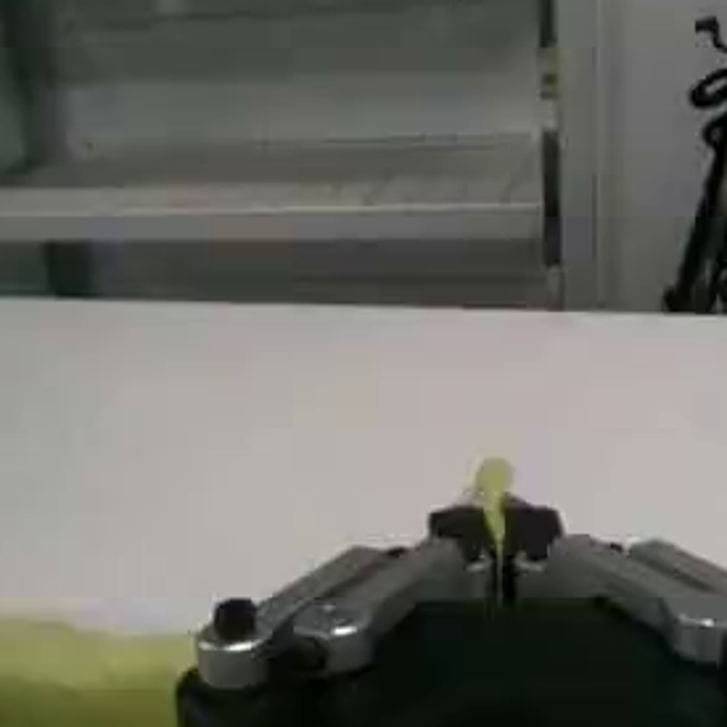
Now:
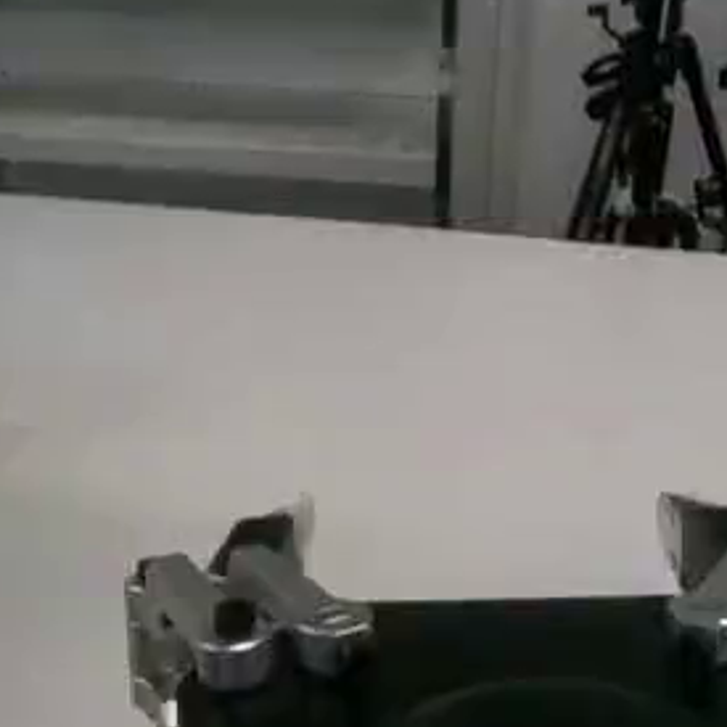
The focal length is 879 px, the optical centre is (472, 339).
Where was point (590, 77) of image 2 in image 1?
[700, 99]
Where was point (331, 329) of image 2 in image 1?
[461, 464]
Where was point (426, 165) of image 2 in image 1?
[533, 214]
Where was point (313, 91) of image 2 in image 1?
[401, 139]
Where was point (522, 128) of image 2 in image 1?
[624, 157]
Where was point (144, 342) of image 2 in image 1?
[234, 498]
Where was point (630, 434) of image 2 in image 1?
out of view
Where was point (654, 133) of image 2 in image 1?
out of view
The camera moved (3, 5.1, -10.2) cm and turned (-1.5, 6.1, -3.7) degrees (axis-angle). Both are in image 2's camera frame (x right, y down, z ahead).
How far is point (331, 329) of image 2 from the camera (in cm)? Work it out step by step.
Same point in image 1: (461, 464)
Lens distortion: small
With the camera's turn undone = (461, 464) rotated by (1.5, -6.1, 3.7) degrees = (360, 437)
Shift in y = 437 - 329 = 108 px
Pixels from centre = 437 - 339 = 98 px
Depth = (focal length * move down - pixels from centre * move ahead) / shift = (879 * 5.1 - 98 * (-10.2)) / 108 = (4482.9 - (-999.6)) / 108 = 5482.5 / 108 = 50.8 cm
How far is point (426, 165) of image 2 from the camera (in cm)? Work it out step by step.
Same point in image 1: (533, 214)
Lens distortion: small
With the camera's turn undone = (533, 214) rotated by (1.5, -6.1, 3.7) degrees = (448, 192)
Shift in y = 192 - 165 = 27 px
Pixels from centre = 192 - 339 = -147 px
Depth = (focal length * move down - pixels from centre * move ahead) / shift = (879 * 5.1 - (-147) * (-10.2)) / 27 = (4482.9 - 1499.4) / 27 = 2983.5 / 27 = 110.5 cm
